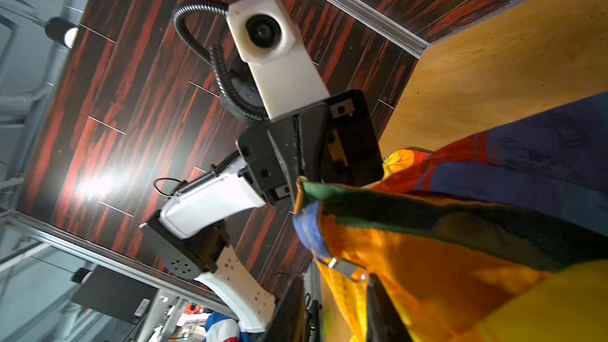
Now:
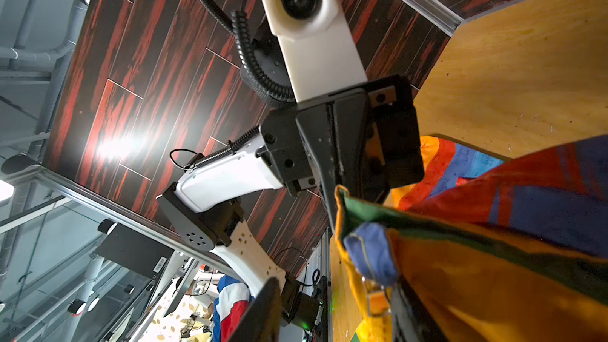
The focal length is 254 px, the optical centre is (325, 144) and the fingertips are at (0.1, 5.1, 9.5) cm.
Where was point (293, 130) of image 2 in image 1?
[266, 140]
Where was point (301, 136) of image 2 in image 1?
[273, 146]
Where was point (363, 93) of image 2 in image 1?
[324, 106]
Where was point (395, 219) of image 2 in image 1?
[342, 194]
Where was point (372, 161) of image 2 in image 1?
[336, 163]
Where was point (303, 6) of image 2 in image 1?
[266, 37]
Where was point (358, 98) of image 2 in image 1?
[318, 109]
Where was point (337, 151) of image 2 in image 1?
[300, 152]
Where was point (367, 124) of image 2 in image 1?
[327, 129]
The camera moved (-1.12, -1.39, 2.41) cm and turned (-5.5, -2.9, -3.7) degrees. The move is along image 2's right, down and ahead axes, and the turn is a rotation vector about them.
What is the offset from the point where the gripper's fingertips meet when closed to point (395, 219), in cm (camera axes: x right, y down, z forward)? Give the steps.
Same point in image 1: (342, 194)
Lens distortion: small
Corrected for the turn = (342, 194) rotated by (5.5, 2.9, 3.7) degrees = (352, 171)
Disparity in y = 171 - 219 = -48 px
Pixels from centre = 171 - 144 = 27 px
Depth = (focal length * move down - pixels from centre * move ahead) / disparity = (254 * (-1.39) - 27 * 2.41) / (-48) = (-353.06 - 65.07) / (-48) = -418.13 / (-48) = 8.7 cm
Right of the camera ≈ 2.4 cm
Down from the camera ≈ 2.4 cm
Offset = (right, down, depth) - fingertips = (2.4, 2.4, 8.7) - (0.1, 5.1, 9.5) = (2.3, -2.7, -0.8) cm
Is that point where the fingertips would close? no
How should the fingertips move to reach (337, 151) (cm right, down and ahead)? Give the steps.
Same point in image 1: (300, 152)
Lens distortion: small
Corrected for the turn = (300, 152) rotated by (5.5, 2.9, 3.7) degrees = (313, 126)
Disparity in y = 126 - 151 = -25 px
Pixels from centre = 126 - 144 = -18 px
Depth = (focal length * move down - pixels from centre * move ahead) / disparity = (254 * (-1.39) - (-18) * 2.41) / (-25) = (-353.06 - (-43.38)) / (-25) = -309.68 / (-25) = 12.4 cm
Right of the camera = (x - centre x) * depth / focal length = (337 - 325) * 12.4 / 254 = 0.6 cm
Down from the camera = (y - centre y) * depth / focal length = (151 - 144) * 12.4 / 254 = 0.3 cm
Offset = (right, down, depth) - fingertips = (0.6, 0.3, 12.4) - (0.1, 5.1, 9.5) = (0.5, -4.8, 2.9) cm
Is that point where the fingertips would close? no
